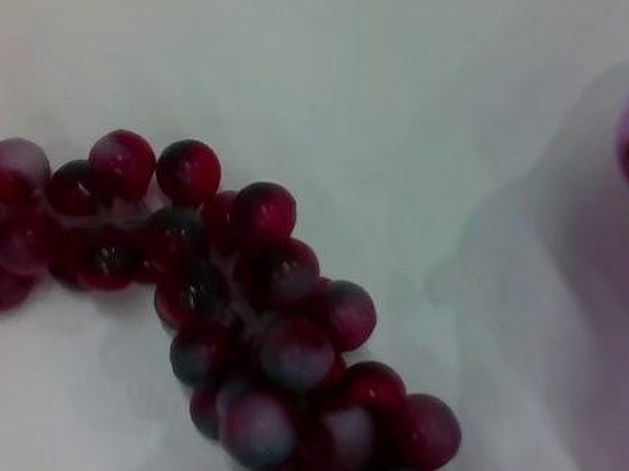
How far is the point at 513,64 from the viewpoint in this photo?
0.903ft

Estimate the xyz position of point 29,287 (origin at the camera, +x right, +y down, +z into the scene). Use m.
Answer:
(-0.078, 0.014, 0.239)

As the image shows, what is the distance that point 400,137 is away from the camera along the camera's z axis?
266mm

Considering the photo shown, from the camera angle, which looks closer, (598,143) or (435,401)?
(435,401)

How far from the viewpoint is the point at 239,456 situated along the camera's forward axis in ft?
0.691

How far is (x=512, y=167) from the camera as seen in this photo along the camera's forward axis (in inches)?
10.46

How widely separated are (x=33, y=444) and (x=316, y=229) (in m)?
0.099

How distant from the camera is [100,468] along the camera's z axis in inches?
9.20

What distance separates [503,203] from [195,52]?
105 mm

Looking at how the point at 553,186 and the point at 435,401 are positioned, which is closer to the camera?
the point at 435,401

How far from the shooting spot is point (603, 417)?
0.246 meters

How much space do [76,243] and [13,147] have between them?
1.38 inches

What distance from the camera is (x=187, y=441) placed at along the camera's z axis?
0.778 ft

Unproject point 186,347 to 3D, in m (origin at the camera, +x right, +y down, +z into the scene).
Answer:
(-0.033, 0.029, 0.224)

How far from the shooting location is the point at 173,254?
221 mm

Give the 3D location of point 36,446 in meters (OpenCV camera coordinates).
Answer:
(-0.075, 0.057, 0.234)

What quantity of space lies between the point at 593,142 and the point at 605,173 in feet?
0.034

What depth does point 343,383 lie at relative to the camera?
0.729 ft

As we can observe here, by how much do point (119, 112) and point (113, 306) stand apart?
60mm

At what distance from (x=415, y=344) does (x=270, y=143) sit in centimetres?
7.4

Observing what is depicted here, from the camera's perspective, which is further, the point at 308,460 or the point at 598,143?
the point at 598,143
